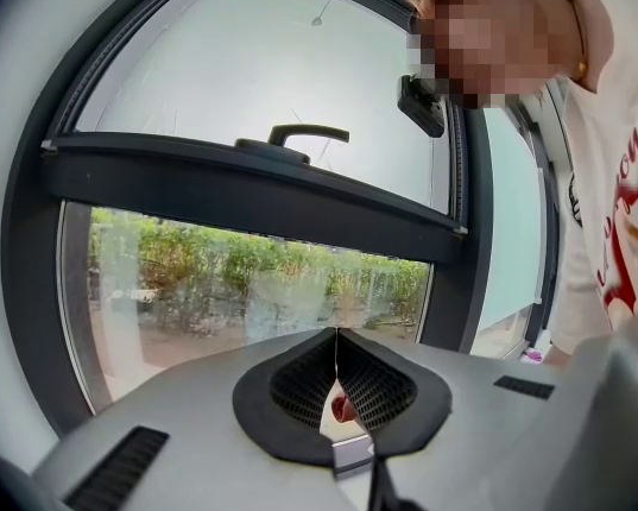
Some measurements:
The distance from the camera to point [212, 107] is 22.8cm.
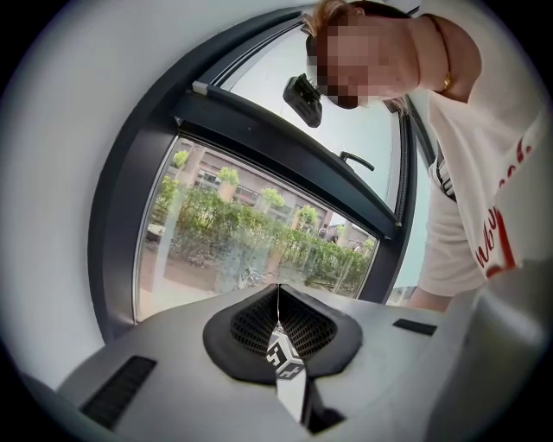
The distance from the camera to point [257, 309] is 7.7cm.
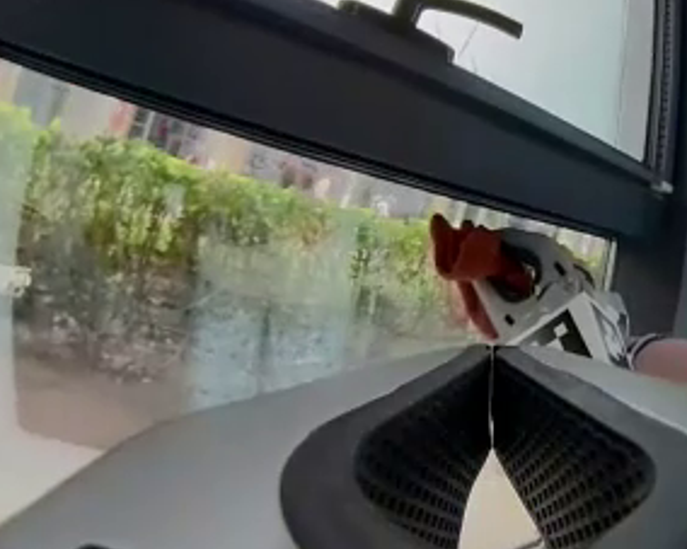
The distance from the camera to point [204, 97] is 23.9cm.
